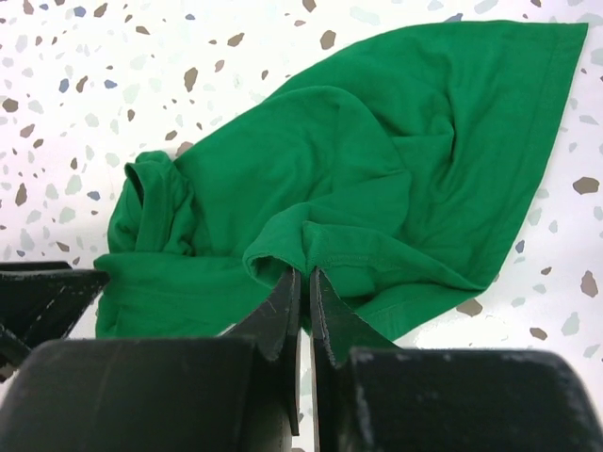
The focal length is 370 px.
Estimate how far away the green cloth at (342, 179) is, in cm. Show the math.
Real span ≈ 33.7 cm
Edges: (127, 178), (538, 180)
Span in the image = sqrt((538 - 127)^2 + (180 - 178)^2) = 411 px
Distance = focal length * real span / span in the image = 370 * 33.7 / 411 = 30.3 cm
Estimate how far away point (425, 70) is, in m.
0.309
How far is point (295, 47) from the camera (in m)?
0.348
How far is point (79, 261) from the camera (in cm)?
38.3
